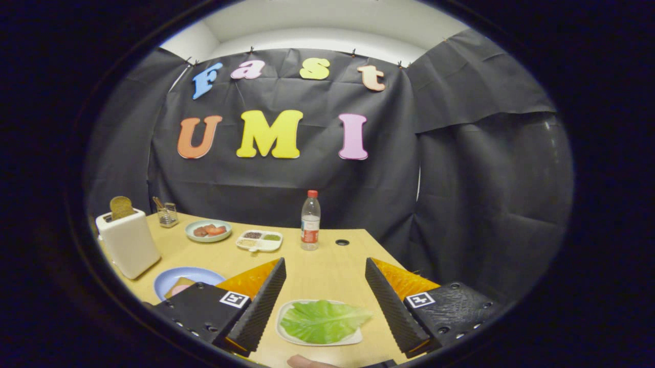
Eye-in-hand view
[request] In three-dimensional space, how far apart are the light wooden counter located at 327,271 and the point at 457,196? Tell me briefly.
[reply] Roughly 69.7 cm.
[request] In three-dimensional space, how far apart are the point at 242,187 and the point at 323,151? Tell me briefly.
[reply] Roughly 49.6 cm.
[request] In three-dimensional space, how far apart are the point at 470,162 and the point at 425,236? Tell me briefly.
[reply] Roughly 53.3 cm.
[request] In three-dimensional space, how far apart are the point at 215,176 and the point at 307,69? Tell me briefly.
[reply] Roughly 95.2 cm.
[request] Is the distance from the camera to the point at 425,236 greater than the distance to the light wooden counter located at 327,271?
[reply] Yes
[request] What's the camera's distance to the point at 323,151? Tell me briefly.
[reply] That's 86.6 cm.
[request] Is the point at 307,69 nearer to the camera than the point at 470,162, or the other way round? Tell me briefly.
[reply] The point at 470,162, by the look of it.
